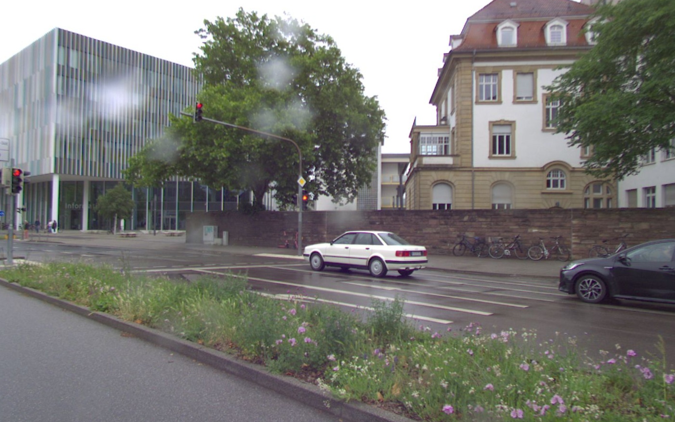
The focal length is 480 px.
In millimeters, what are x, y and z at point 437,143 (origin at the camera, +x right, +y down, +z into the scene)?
(9042, -5935, 44008)

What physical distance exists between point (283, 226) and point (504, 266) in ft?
48.8

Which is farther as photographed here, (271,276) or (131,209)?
(131,209)

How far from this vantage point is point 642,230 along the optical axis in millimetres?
19810

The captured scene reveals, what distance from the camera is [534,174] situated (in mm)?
38252

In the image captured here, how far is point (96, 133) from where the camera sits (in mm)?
69405

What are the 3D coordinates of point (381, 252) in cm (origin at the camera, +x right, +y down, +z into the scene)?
(133, 121, 1453)

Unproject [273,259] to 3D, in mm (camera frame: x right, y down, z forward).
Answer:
(-3329, 2484, 24798)

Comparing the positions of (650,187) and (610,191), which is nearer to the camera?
(650,187)

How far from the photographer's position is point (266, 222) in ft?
102

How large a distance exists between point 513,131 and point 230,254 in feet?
80.1

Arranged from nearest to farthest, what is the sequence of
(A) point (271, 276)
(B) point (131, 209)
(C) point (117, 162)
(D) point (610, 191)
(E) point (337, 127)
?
(A) point (271, 276) < (E) point (337, 127) < (D) point (610, 191) < (B) point (131, 209) < (C) point (117, 162)

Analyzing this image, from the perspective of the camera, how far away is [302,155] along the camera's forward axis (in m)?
26.2

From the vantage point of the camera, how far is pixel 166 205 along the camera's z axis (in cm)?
7548

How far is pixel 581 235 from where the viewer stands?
2097cm

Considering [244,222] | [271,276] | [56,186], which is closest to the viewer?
[271,276]

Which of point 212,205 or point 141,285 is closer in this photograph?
point 141,285

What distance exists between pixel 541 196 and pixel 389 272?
28.0 meters

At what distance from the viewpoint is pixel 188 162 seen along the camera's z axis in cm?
3144

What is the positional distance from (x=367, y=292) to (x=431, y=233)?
1085 cm

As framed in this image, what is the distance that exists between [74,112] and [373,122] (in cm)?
5369

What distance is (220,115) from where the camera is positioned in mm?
26638

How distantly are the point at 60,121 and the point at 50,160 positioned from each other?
5446mm
